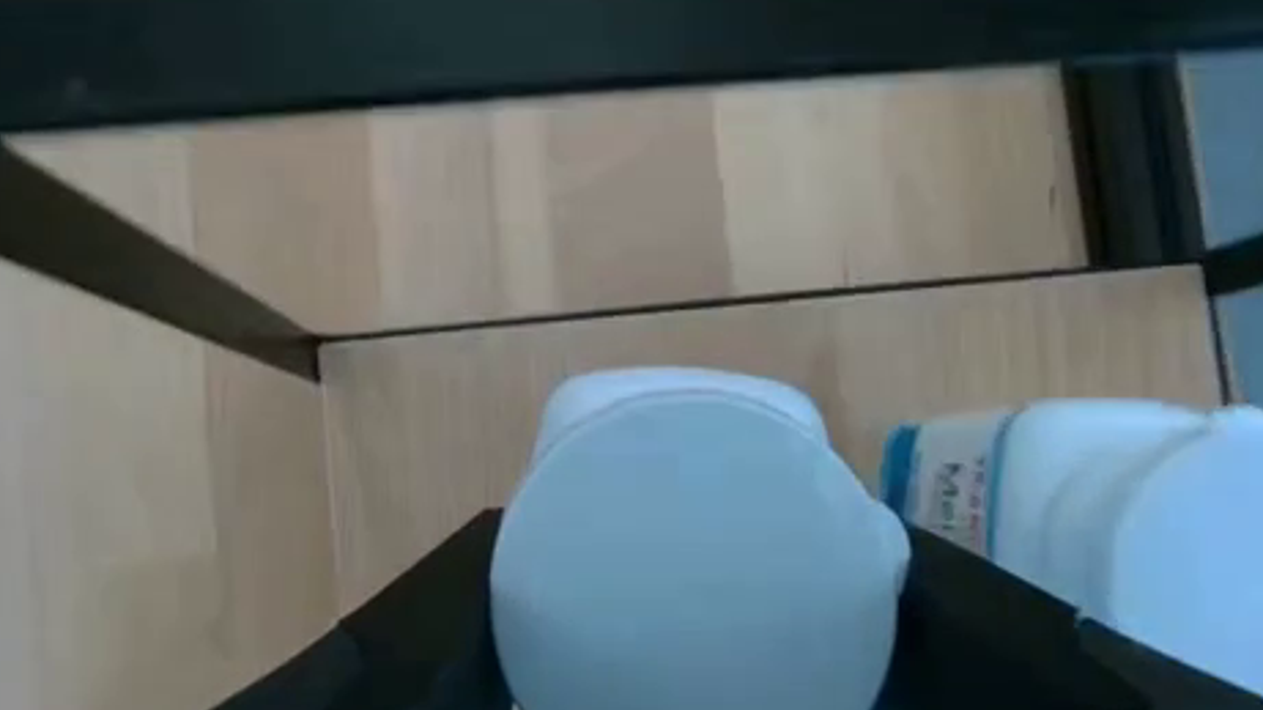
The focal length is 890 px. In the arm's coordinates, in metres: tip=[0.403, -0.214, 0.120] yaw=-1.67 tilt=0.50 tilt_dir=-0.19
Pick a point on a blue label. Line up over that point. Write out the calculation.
Blue label: at (957, 481)
Spot straight below the gripper: (672, 552)
Offset right in the image ~ 0.053 m
Offset up in the image ~ 0.011 m
Image right, in the arm's axes = (cos(yaw), sin(yaw)) = (cos(-1.67), sin(-1.67)) = (-0.099, -0.995)
Image up, in the arm's axes = (-sin(yaw), cos(yaw)) = (0.995, -0.099)
Move = offset right * image right + offset up * image up = 0.053 * (-0.099, -0.995) + 0.011 * (0.995, -0.099) = (0.006, -0.054) m
Goal = tip + move = (0.403, -0.214) + (0.006, -0.054) = (0.409, -0.268) m
Length of the move = sqrt(0.006**2 + (-0.054)**2) = 0.054 m
Lined up before moving (within 0.02 m)? 0.054 >= 0.02, so no
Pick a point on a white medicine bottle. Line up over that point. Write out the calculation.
White medicine bottle: at (689, 588)
Spot straight below the gripper: (672, 552)
Offset right in the image ~ -0.002 m
Offset up in the image ~ -0.002 m
Image right, in the arm's axes = (cos(yaw), sin(yaw)) = (cos(-1.67), sin(-1.67)) = (-0.099, -0.995)
Image up, in the arm's axes = (-sin(yaw), cos(yaw)) = (0.995, -0.099)
Move = offset right * image right + offset up * image up = -0.002 * (-0.099, -0.995) + (-0.002) * (0.995, -0.099) = (-0.002, 0.002) m
Goal = tip + move = (0.403, -0.214) + (-0.002, 0.002) = (0.401, -0.212) m
Length of the move = sqrt((-0.002)**2 + 0.002**2) = 0.003 m
Lined up before moving (within 0.02 m)? 0.003 < 0.02, so yes
